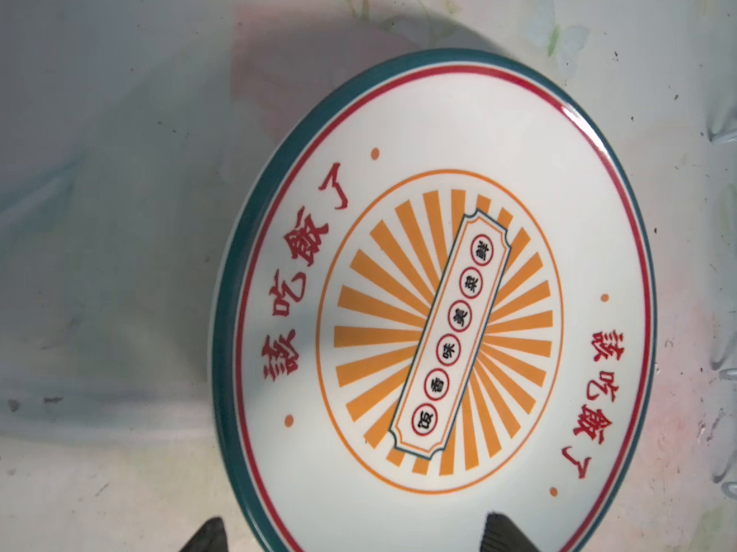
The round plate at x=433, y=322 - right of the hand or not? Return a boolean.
true
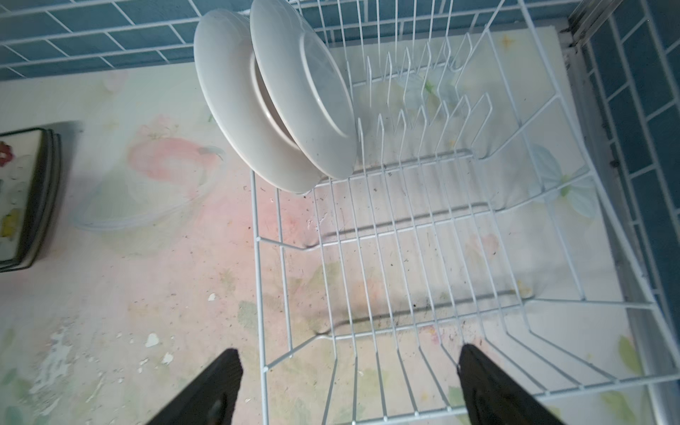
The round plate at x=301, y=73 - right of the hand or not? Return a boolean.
false
